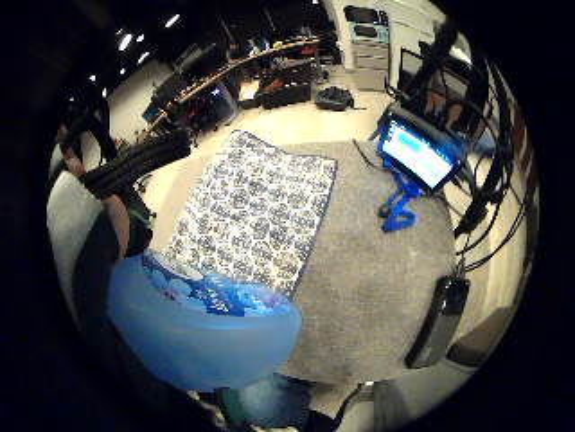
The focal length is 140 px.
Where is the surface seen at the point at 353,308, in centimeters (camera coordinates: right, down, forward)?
(8.0, 13.2, 14.2)

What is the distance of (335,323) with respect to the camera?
0.139 meters

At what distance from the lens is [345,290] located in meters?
0.156

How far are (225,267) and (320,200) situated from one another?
0.193 meters

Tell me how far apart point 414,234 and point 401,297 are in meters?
0.095

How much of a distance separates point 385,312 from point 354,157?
0.263m

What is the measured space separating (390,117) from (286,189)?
207mm

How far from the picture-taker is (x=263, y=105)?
133.2 cm

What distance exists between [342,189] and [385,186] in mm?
78

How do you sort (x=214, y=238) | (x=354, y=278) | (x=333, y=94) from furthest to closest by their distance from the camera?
(x=333, y=94) → (x=214, y=238) → (x=354, y=278)

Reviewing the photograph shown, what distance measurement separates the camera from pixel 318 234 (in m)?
0.201

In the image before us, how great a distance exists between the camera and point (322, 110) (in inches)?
43.36

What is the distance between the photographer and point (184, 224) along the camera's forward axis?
23.8cm

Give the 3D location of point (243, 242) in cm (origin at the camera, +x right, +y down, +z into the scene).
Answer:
(-8.0, 5.6, 21.3)

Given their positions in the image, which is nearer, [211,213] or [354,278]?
[354,278]

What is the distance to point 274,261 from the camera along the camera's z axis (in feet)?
0.625

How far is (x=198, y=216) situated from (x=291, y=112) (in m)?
1.419

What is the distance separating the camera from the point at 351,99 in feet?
3.160

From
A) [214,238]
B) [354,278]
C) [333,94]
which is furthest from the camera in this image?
[333,94]

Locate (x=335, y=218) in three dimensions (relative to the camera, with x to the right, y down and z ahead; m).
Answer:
(0.068, 0.016, 0.206)

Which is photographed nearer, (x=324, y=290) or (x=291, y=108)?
(x=324, y=290)

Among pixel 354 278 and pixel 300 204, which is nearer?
pixel 354 278

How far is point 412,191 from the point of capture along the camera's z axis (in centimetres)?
17.5
